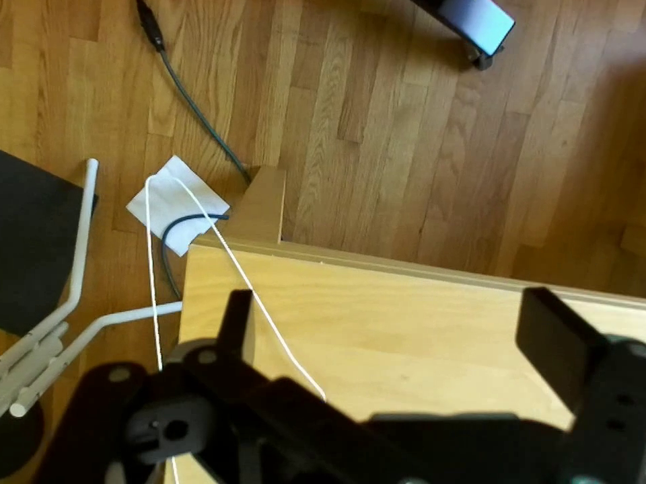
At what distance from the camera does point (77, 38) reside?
0.99 metres

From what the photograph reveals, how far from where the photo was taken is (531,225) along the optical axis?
119.2 cm

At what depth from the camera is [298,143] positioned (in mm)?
1110

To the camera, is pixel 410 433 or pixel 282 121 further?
pixel 282 121

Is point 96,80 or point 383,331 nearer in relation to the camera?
point 383,331

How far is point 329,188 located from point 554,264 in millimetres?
576

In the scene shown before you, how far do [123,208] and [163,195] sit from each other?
100 millimetres

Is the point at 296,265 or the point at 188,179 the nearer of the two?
the point at 296,265

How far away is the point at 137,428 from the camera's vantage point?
95 millimetres

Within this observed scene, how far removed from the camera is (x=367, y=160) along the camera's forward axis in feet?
3.72

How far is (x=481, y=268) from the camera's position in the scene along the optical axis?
1215 mm

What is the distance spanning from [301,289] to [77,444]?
27.2 cm

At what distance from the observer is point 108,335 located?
1142 millimetres

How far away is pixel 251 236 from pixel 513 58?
0.93m

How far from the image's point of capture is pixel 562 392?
0.14m

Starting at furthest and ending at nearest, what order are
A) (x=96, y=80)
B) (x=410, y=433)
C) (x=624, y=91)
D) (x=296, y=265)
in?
(x=624, y=91), (x=96, y=80), (x=296, y=265), (x=410, y=433)

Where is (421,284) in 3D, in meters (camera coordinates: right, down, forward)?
(0.071, 0.031, 0.361)

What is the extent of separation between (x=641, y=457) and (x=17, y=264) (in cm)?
123.8

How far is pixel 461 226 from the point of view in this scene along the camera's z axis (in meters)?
1.19

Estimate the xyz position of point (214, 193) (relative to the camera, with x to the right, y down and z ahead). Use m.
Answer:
(-0.237, -0.105, 1.062)

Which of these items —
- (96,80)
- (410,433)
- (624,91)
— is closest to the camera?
(410,433)

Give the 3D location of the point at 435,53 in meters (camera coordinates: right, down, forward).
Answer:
(0.241, -0.407, 1.079)

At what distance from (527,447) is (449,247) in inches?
44.91
